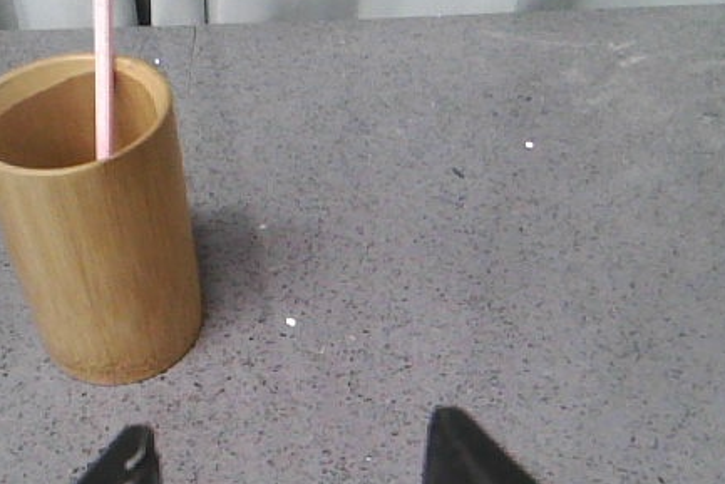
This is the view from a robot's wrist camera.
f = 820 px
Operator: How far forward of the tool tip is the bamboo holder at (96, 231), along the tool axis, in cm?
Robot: 19.7
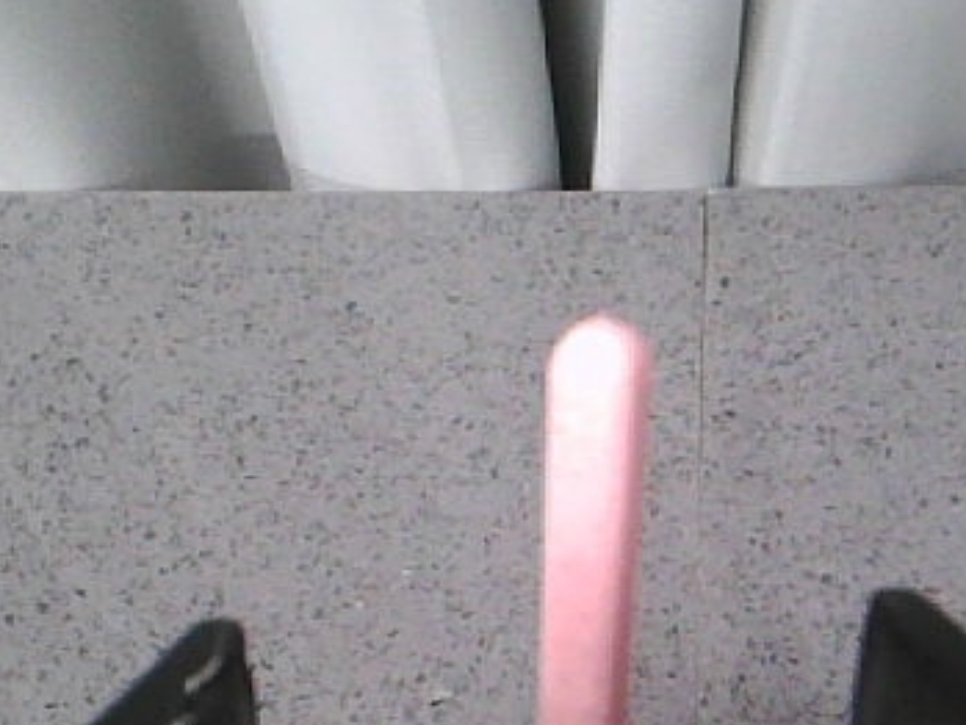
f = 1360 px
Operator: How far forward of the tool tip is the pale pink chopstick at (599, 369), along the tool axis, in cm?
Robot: 0.8
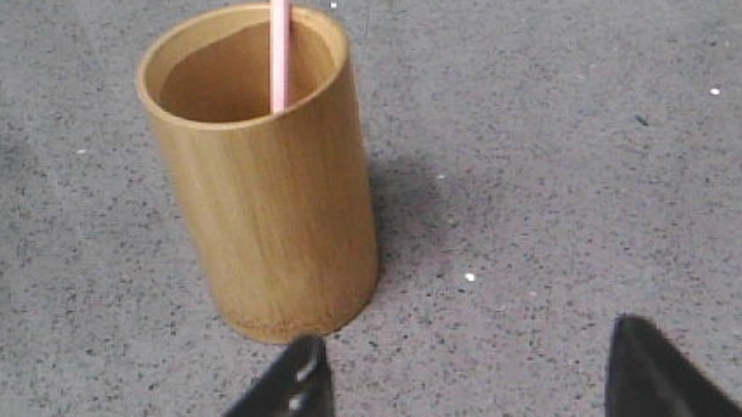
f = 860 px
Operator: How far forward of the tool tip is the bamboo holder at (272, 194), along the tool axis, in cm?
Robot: 19.6
